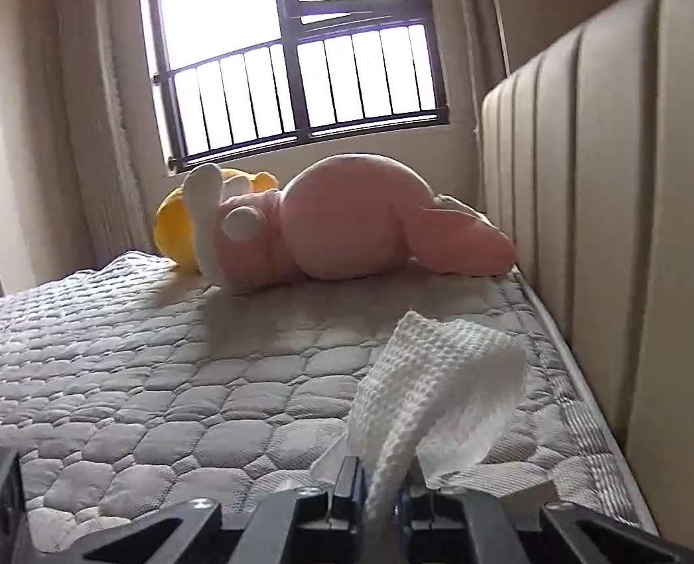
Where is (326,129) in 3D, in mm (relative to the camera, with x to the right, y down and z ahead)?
(-101, -707, 2220)

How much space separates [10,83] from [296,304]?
85.97 inches

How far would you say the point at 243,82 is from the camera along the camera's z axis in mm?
2221

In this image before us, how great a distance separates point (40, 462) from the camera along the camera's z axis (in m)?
0.416

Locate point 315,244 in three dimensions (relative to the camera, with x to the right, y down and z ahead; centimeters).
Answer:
(-4.8, -5.7, 75.3)

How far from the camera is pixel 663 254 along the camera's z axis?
25.8 cm

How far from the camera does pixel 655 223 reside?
26.7 centimetres

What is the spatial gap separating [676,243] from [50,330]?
1.083 m

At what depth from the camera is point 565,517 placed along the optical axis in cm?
7.2

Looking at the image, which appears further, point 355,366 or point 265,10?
point 265,10

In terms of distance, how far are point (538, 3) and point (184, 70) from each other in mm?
1745

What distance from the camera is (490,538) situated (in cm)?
6.8

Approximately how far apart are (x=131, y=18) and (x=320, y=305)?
2258mm

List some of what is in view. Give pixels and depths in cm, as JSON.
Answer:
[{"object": "pink plush toy", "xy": [351, 219], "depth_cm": 72.9}, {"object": "paper towel", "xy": [444, 385], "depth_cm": 14.4}]

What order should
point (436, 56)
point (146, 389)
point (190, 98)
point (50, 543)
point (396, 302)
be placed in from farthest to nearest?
point (190, 98), point (436, 56), point (396, 302), point (146, 389), point (50, 543)

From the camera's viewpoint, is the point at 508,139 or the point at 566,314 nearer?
the point at 566,314

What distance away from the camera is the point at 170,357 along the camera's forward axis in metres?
0.631

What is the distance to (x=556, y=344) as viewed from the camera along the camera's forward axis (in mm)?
495
